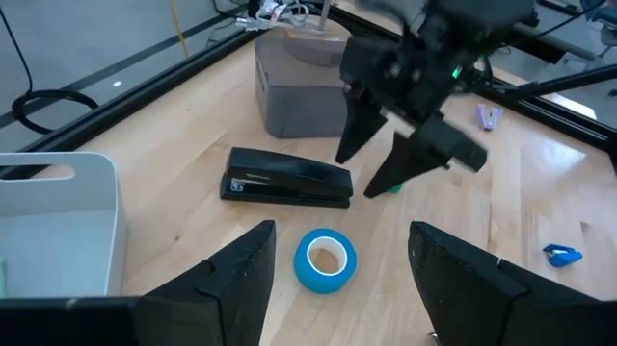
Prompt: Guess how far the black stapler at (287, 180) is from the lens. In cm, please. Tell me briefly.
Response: Close to 34.4 centimeters.

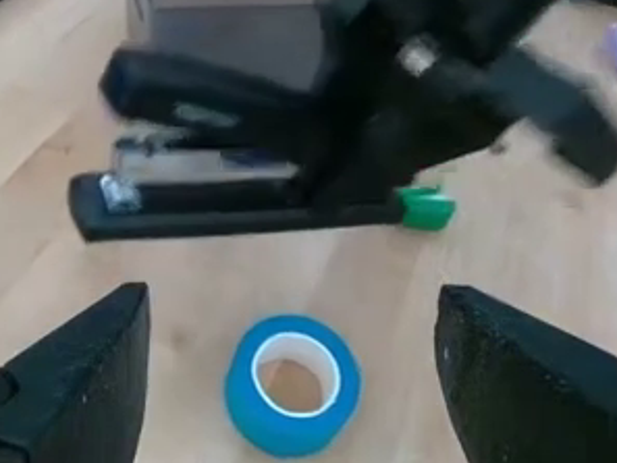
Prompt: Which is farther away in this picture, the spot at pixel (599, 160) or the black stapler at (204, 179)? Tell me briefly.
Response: The black stapler at (204, 179) lies farther out.

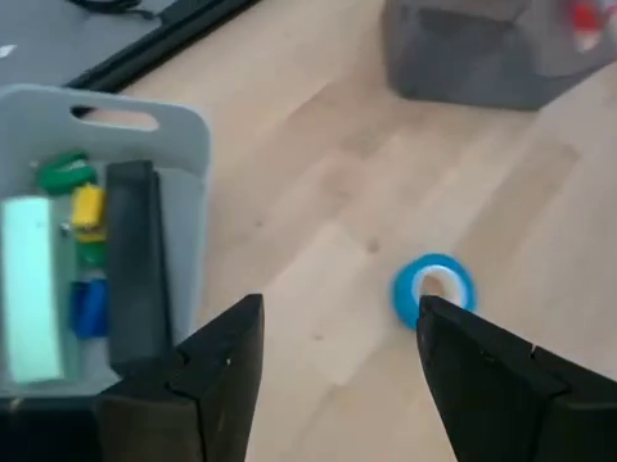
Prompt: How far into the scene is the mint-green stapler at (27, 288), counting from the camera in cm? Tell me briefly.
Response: The depth is 24.1 centimeters.

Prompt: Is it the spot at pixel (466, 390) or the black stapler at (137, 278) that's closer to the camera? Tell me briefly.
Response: The spot at pixel (466, 390) is nearer.

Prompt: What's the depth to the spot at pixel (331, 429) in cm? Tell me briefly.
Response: Roughly 29.9 centimeters from the viewpoint.

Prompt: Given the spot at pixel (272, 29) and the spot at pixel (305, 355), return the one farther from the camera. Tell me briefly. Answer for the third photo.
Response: The spot at pixel (272, 29) is more distant.

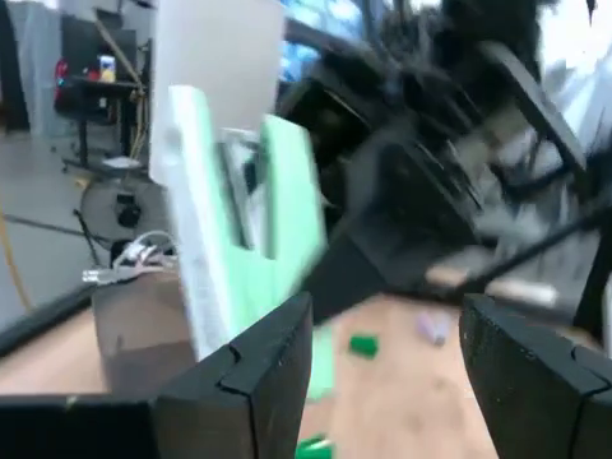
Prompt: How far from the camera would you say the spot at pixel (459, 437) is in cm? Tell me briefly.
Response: About 40.7 centimeters from the camera.

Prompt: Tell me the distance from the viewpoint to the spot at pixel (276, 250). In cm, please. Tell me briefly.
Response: The depth is 15.6 centimeters.

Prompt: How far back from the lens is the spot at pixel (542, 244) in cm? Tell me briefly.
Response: Close to 63.0 centimeters.

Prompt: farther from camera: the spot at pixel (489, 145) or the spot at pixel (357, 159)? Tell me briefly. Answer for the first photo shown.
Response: The more distant is the spot at pixel (489, 145).

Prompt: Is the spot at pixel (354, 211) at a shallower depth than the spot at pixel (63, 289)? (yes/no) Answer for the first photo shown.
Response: no

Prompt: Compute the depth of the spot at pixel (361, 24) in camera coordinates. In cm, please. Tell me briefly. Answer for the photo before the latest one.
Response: The spot at pixel (361, 24) sits about 43.7 centimeters away.

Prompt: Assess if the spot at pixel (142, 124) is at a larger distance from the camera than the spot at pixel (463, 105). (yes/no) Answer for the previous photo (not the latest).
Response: no

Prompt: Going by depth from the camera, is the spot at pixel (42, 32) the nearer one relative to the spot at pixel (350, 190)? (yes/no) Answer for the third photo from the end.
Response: no

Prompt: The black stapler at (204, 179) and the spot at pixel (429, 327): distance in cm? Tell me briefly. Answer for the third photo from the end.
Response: Best guess: 17.4 centimeters.

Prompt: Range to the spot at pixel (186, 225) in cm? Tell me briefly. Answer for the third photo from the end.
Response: Looks like 27.4 centimeters.

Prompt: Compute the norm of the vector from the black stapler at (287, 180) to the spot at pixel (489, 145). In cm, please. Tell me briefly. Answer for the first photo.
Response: approx 40.3 centimeters

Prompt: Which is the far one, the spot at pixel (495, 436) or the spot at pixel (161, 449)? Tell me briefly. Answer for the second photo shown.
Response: The spot at pixel (161, 449).

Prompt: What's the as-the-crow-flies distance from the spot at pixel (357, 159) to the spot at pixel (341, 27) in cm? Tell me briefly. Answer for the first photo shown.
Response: Approximately 33.8 centimeters.

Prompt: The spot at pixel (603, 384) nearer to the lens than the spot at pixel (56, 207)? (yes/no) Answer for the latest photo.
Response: yes

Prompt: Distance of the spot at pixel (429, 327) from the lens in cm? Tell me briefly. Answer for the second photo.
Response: Roughly 38.8 centimeters from the viewpoint.

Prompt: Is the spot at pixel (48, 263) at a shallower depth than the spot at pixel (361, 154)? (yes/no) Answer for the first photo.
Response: yes

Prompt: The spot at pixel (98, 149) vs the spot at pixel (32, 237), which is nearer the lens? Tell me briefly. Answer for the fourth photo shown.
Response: The nearer one is the spot at pixel (32, 237).

